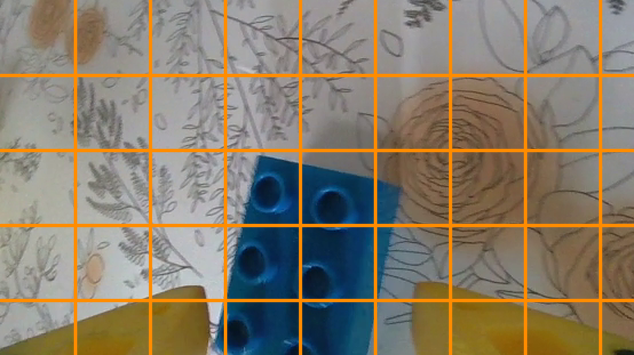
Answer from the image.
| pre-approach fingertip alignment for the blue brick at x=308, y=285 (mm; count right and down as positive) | -1, -4 |
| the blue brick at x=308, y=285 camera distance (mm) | 93 |
